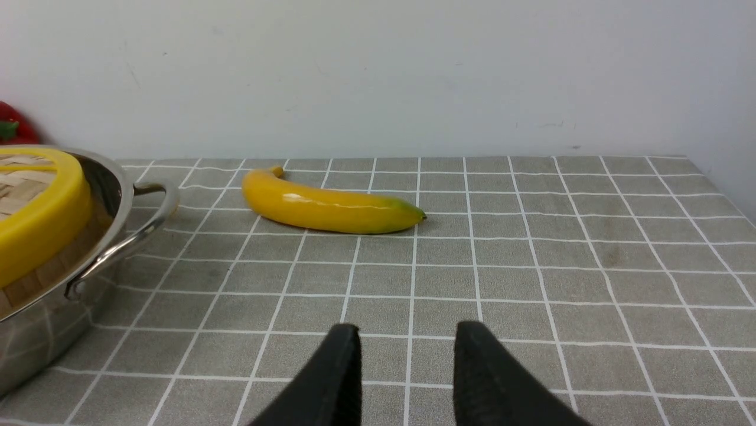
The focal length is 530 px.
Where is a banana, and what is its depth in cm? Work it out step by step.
Location: (328, 208)
Endpoints: (242, 184), (409, 228)
Size in the image = sqrt((409 - 242)^2 + (228 - 184)^2) = 173 px
Physical size: about 16.2 cm
Depth = focal length * physical size / size in the image = 530 * 16.2 / 173 = 49.6 cm
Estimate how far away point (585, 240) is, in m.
0.45
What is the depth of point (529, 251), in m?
0.44
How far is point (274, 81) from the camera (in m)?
0.56
